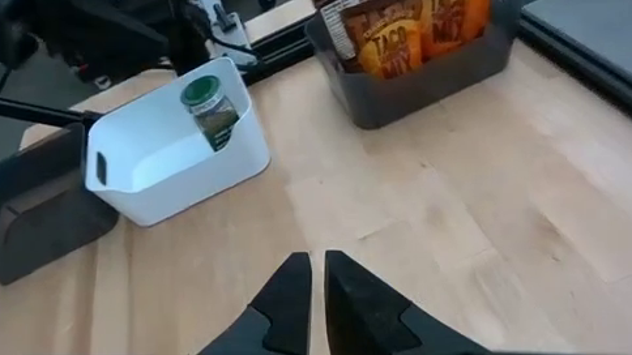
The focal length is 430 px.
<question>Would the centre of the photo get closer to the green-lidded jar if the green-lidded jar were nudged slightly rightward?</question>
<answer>yes</answer>
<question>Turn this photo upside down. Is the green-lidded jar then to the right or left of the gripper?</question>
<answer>right</answer>
